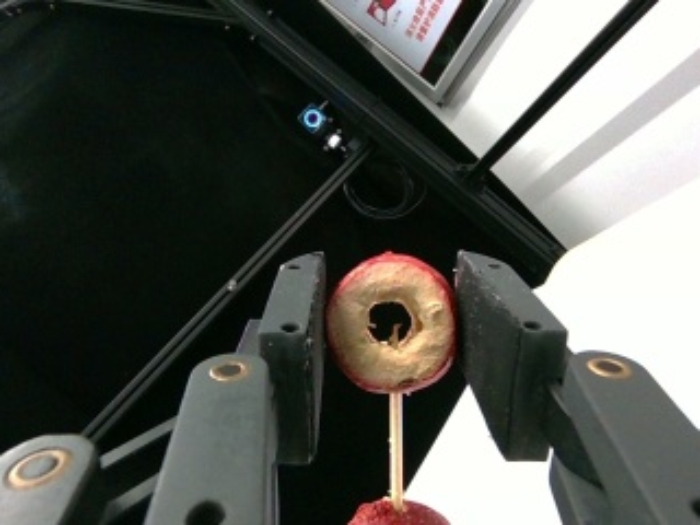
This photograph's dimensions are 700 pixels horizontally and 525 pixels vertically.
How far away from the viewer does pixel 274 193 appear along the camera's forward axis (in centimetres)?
135.7

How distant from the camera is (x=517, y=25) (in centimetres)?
131.1

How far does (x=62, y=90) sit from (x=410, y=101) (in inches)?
37.92

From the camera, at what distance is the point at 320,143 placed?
1.469 meters

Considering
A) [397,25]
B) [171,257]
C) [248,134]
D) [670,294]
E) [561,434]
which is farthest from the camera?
[397,25]

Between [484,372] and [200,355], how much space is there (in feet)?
3.794

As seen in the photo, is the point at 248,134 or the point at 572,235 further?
the point at 572,235

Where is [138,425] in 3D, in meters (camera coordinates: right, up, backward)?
(-0.477, -0.369, -1.072)

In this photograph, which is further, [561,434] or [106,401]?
[106,401]

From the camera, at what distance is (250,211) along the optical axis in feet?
4.325

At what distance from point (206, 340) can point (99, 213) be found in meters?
0.420

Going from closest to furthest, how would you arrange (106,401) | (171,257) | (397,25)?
(106,401) < (171,257) < (397,25)

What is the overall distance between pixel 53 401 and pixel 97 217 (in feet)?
1.452

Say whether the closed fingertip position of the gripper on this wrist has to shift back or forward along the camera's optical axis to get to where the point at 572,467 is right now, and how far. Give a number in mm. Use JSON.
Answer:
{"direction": "back", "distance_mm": 47}

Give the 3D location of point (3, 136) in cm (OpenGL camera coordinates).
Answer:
(-85.2, 30.9, -116.1)

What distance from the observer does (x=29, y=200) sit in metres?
1.146

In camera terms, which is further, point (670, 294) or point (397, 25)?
point (397, 25)

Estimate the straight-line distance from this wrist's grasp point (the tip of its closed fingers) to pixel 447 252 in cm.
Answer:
141.6

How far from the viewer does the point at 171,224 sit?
4.062 feet

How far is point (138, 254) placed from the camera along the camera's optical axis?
3.916 ft

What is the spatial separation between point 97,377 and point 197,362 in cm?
22.4

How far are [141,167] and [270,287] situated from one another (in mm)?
467

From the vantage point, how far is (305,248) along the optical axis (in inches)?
52.62

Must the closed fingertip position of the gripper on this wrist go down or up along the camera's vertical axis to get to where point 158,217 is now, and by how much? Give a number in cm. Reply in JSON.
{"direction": "up", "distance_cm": 12.3}

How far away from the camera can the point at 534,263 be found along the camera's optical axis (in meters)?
1.422

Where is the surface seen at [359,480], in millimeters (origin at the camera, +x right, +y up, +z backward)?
(25, -557, -1215)

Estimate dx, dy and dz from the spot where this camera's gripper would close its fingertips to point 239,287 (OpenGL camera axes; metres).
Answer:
(-0.290, -0.058, -1.098)
